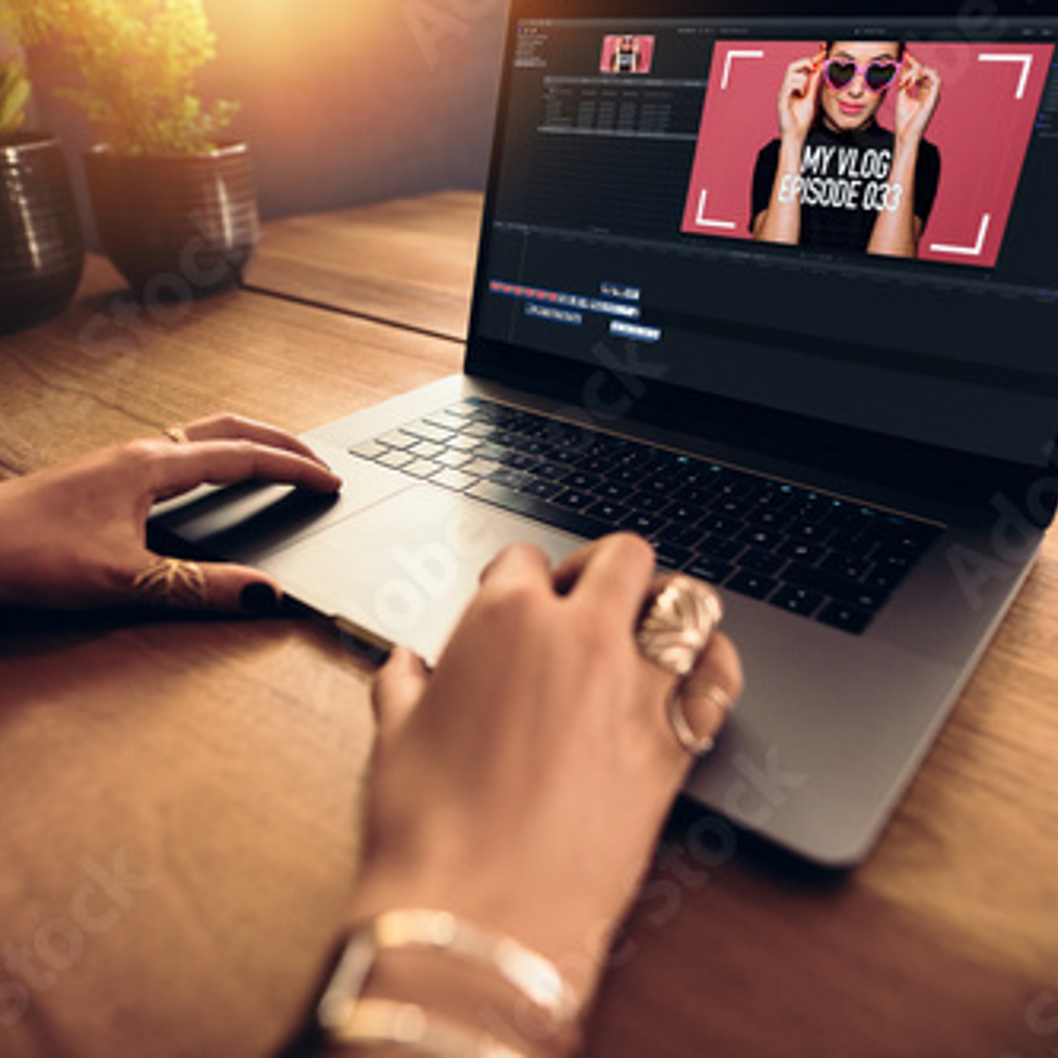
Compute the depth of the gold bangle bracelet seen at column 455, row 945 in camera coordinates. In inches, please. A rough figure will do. 10 in
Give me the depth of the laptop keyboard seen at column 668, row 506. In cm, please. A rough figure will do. 43 cm
